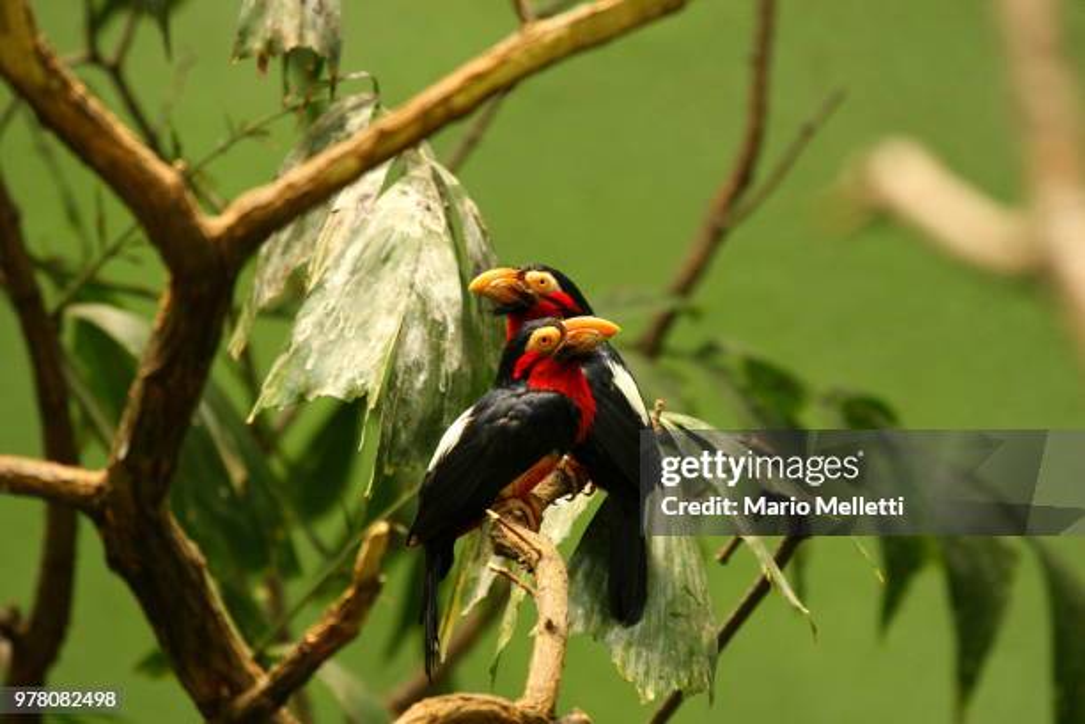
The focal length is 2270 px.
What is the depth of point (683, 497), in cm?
145.5
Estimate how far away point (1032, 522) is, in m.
1.696
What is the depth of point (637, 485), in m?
1.427
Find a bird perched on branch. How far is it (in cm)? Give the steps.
Pixel: (607, 432)
Endpoints: (536, 265), (642, 613)
Size in pixels = √((642 - 536)² + (613 - 265)²) = 364 px
Real size ≈ 23.0 cm
Depth = focal length · real size / size in pixels = 2270 · 23.0 / 364 = 143.4 cm
